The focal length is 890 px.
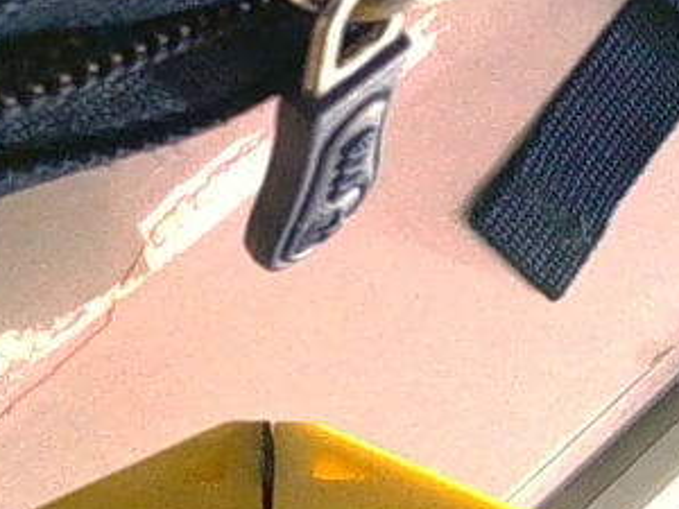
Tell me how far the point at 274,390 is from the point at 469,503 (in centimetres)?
7.1

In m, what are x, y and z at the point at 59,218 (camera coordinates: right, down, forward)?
(-0.038, -0.005, 0.119)

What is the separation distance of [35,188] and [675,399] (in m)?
0.133

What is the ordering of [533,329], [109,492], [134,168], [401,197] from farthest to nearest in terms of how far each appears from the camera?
[533,329], [401,197], [134,168], [109,492]

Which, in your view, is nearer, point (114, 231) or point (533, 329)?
point (114, 231)

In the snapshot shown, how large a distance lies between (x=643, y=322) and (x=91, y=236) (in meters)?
0.107

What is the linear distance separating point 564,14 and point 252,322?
0.234 feet

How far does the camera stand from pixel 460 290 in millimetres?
155

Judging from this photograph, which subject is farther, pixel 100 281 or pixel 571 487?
pixel 571 487

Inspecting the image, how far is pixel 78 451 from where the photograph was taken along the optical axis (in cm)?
13.3

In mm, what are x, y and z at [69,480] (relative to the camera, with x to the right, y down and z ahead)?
(-40, 33, 134)

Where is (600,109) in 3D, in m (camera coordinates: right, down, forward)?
(0.045, -0.025, 0.156)

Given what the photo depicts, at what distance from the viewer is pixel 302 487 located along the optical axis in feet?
0.258

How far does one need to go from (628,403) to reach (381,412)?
0.055 m

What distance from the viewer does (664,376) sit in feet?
0.602

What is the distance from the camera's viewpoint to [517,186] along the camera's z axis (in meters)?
0.153

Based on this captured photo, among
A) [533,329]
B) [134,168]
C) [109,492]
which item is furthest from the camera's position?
[533,329]

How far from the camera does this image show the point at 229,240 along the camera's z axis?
0.434 ft

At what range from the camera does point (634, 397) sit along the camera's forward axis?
181 millimetres

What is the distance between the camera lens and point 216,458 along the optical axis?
85 mm

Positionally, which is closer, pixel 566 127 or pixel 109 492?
pixel 109 492

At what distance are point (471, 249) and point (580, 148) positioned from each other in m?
0.026

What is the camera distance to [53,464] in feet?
0.432
